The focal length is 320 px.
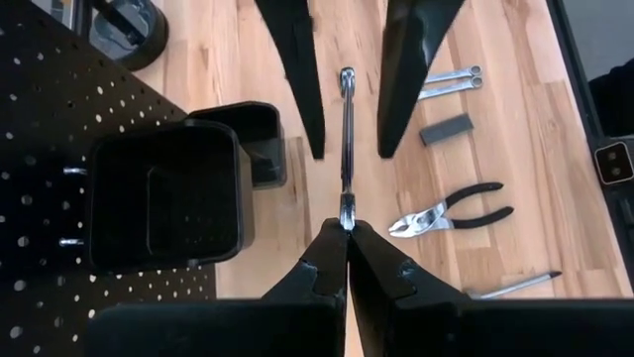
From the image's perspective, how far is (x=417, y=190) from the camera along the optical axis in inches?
16.69

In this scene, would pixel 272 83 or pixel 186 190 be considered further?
pixel 272 83

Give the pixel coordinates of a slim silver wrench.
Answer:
[346,139]

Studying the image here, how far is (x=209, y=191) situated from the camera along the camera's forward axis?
0.268 m

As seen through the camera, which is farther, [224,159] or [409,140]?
[409,140]

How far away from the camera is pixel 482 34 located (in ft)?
1.491

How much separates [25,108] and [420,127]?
1.332 ft

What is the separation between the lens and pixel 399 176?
431mm

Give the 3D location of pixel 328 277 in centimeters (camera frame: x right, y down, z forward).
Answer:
(0.2, 2.0, 6.7)

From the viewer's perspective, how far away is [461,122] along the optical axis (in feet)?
1.381

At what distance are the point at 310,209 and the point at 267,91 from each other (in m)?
0.192

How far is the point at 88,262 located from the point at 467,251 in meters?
0.390

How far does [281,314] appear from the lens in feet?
0.112

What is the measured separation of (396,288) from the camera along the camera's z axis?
62mm

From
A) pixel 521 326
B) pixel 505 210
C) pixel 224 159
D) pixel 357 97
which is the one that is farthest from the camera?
pixel 357 97

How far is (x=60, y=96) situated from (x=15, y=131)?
47mm

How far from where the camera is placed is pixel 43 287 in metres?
0.200

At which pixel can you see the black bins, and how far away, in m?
[162, 188], 0.278 m

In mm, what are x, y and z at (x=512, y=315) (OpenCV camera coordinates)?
(21, 14, 34)
